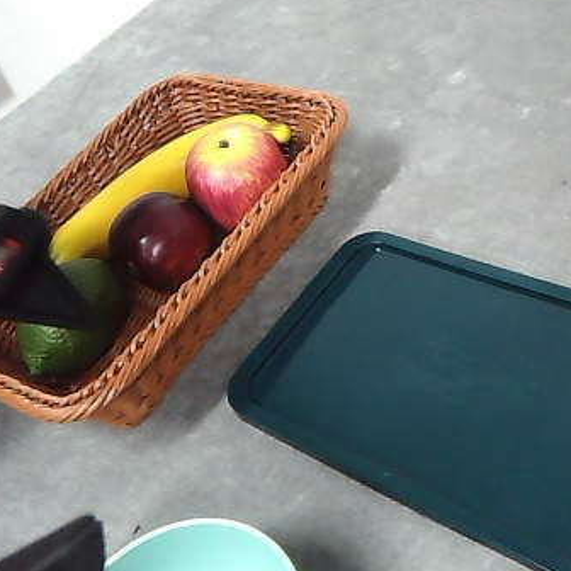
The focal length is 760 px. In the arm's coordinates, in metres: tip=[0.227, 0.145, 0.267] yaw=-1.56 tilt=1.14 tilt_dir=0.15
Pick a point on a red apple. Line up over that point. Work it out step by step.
Red apple: at (237, 174)
Going straight down, the gripper lands: below the image
Gap right in the image ≈ -0.145 m
Gap up in the image ≈ 0.362 m
Image right, in the arm's axes = (cos(yaw), sin(yaw)) = (cos(-1.56), sin(-1.56)) = (0.011, -1.000)
Image up, in the arm's axes = (-sin(yaw), cos(yaw)) = (1.000, 0.011)
Move = gap right × image right + gap up × image up = -0.145 × (0.011, -1.000) + 0.362 × (1.000, 0.011) = (0.360, 0.149) m
Target = tip + move = (0.227, 0.145) + (0.360, 0.149) = (0.587, 0.294) m
Distance to move = √(0.360² + 0.149²) = 0.390 m
Lined up to begin with (within 0.02 m)? 0.390 ≥ 0.02, so no
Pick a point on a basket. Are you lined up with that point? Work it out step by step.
Basket: at (226, 279)
Going straight down, the gripper lands: below the image
Gap right in the image ≈ -0.158 m
Gap up in the image ≈ 0.300 m
Image right, in the arm's axes = (cos(yaw), sin(yaw)) = (cos(-1.56), sin(-1.56)) = (0.011, -1.000)
Image up, in the arm's axes = (-sin(yaw), cos(yaw)) = (1.000, 0.011)
Move = gap right × image right + gap up × image up = -0.158 × (0.011, -1.000) + 0.300 × (1.000, 0.011) = (0.298, 0.161) m
Target = tip + move = (0.227, 0.145) + (0.298, 0.161) = (0.525, 0.306) m
Distance to move = √(0.298² + 0.161²) = 0.339 m
Lined up (within 0.02 m)? 0.339 ≥ 0.02, so no
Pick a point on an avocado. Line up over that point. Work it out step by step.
Avocado: at (67, 344)
Going straight down, the gripper lands: below the image
Gap right in the image ≈ -0.255 m
Gap up in the image ≈ 0.262 m
Image right, in the arm's axes = (cos(yaw), sin(yaw)) = (cos(-1.56), sin(-1.56)) = (0.011, -1.000)
Image up, in the arm's axes = (-sin(yaw), cos(yaw)) = (1.000, 0.011)
Move = gap right × image right + gap up × image up = -0.255 × (0.011, -1.000) + 0.262 × (1.000, 0.011) = (0.259, 0.258) m
Target = tip + move = (0.227, 0.145) + (0.259, 0.258) = (0.486, 0.403) m
Distance to move = √(0.259² + 0.258²) = 0.366 m
Lined up to begin with (within 0.02 m)? 0.366 ≥ 0.02, so no
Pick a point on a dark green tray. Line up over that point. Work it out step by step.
Dark green tray: at (490, 408)
Going straight down, the gripper lands: below the image
Gap right in the image ≈ -0.007 m
Gap up in the image ≈ 0.201 m
Image right, in the arm's axes = (cos(yaw), sin(yaw)) = (cos(-1.56), sin(-1.56)) = (0.011, -1.000)
Image up, in the arm's axes = (-sin(yaw), cos(yaw)) = (1.000, 0.011)
Move = gap right × image right + gap up × image up = -0.007 × (0.011, -1.000) + 0.201 × (1.000, 0.011) = (0.201, 0.009) m
Target = tip + move = (0.227, 0.145) + (0.201, 0.009) = (0.428, 0.154) m
Distance to move = √(0.201² + 0.009²) = 0.201 m
Lined up to begin with (within 0.02 m)? 0.201 ≥ 0.02, so no
